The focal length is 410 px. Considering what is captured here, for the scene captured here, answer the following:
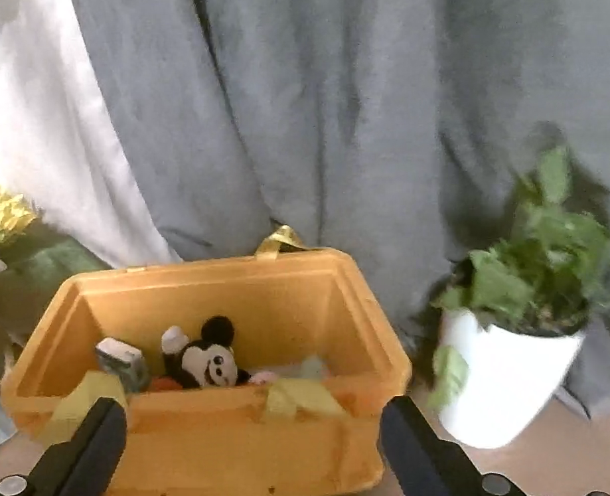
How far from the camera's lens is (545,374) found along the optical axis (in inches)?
11.45

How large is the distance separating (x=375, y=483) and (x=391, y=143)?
29.1cm

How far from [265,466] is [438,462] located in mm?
250

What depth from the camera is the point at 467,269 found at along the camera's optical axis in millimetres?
356

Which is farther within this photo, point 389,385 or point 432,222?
point 432,222

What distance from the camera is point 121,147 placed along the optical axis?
42.5 centimetres

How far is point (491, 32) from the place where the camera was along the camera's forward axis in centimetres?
32.1

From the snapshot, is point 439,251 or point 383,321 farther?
point 439,251

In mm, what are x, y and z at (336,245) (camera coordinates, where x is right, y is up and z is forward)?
(32, 3, 415)

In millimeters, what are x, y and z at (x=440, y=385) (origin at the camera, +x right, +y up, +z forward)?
(109, -104, 296)

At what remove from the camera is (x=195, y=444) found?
25.8cm

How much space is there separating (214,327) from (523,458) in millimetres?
349

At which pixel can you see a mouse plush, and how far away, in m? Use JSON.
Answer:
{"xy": [206, 360], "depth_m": 0.360}

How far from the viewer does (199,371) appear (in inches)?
13.81

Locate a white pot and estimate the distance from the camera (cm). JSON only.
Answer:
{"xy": [500, 383], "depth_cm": 30.2}

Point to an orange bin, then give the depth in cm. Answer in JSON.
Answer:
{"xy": [219, 450], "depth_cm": 26.6}

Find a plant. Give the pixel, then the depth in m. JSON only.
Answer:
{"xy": [531, 266], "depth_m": 0.298}

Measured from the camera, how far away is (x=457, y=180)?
1.432 ft

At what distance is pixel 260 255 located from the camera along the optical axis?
401 millimetres

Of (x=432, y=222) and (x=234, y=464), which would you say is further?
(x=432, y=222)

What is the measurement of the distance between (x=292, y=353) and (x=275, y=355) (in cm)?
1.9
